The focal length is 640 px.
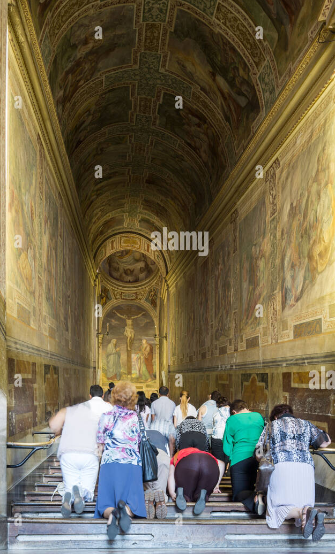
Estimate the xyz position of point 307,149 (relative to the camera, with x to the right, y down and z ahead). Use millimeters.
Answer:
(2345, -2135, 10612)

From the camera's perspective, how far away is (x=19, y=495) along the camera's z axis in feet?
26.3

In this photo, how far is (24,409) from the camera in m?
9.06

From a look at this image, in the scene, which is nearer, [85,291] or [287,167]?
[287,167]

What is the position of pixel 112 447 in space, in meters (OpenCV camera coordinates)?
(-0.55, 1.69, 6.38)

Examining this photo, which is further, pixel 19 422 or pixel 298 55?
pixel 298 55

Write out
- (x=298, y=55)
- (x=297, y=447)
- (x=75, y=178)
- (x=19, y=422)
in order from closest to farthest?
(x=297, y=447) → (x=19, y=422) → (x=298, y=55) → (x=75, y=178)

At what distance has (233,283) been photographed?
16.8 metres

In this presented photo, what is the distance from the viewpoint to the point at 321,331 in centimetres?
943

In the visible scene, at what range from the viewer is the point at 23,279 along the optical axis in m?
9.76

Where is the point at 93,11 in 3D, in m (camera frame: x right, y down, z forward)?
(-1.54, -5.55, 13.30)

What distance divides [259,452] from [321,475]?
2.42m

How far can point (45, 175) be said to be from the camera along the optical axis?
12838 millimetres

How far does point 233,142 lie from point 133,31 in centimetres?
368

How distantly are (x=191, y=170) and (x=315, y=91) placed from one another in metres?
11.3

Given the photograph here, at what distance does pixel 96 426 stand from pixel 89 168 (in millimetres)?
16380

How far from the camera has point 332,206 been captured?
30.4 ft

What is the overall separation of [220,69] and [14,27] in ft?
23.7

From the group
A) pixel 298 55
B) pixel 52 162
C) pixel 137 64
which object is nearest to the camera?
pixel 298 55

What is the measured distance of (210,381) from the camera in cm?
1970

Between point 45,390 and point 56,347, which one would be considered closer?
point 45,390

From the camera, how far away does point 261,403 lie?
12962 mm

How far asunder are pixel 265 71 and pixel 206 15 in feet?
6.29
